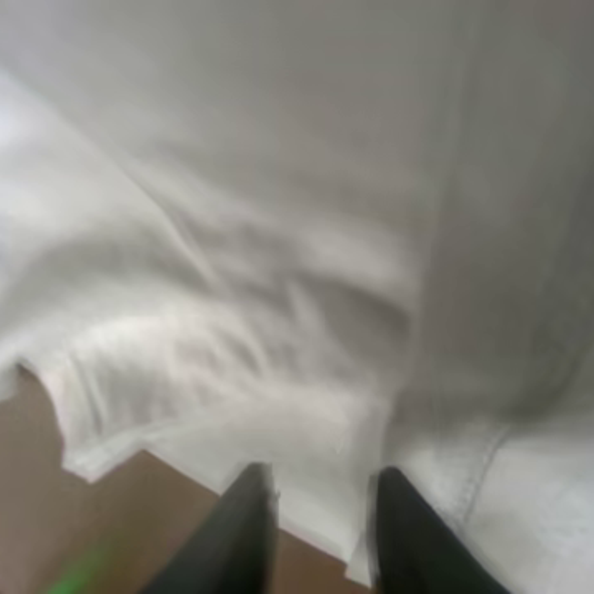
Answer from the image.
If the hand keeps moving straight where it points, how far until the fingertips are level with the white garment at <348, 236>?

0.033 m.

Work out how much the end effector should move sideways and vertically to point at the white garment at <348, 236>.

0.006 m right; 0.036 m up.

